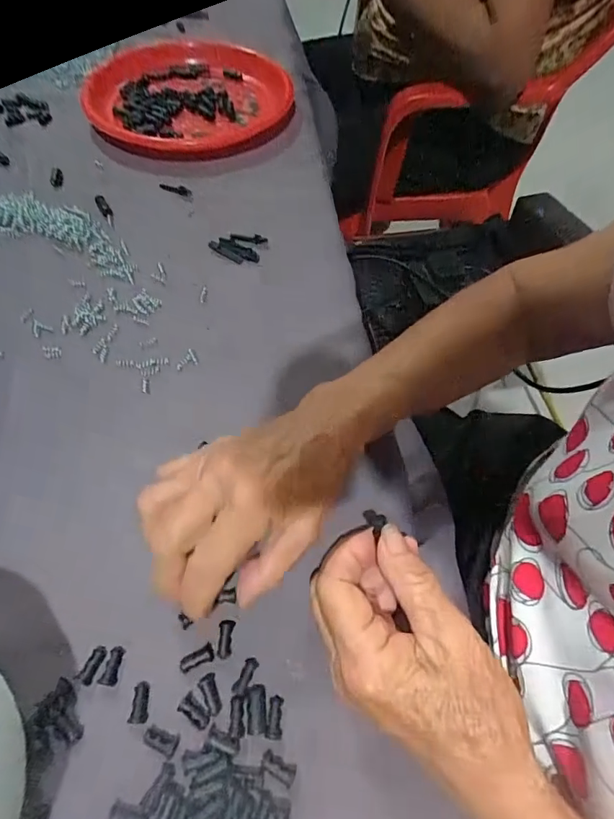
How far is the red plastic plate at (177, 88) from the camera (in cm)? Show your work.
Edges: (79, 100), (294, 100)
Physical size ≈ 23.7 cm
Size in the image = 294 − 79 = 215 px
Focal length ≈ 480 px
Distance = focal length × physical size ÷ size in the image = 480 × 23.7 ÷ 215 = 52.9 cm
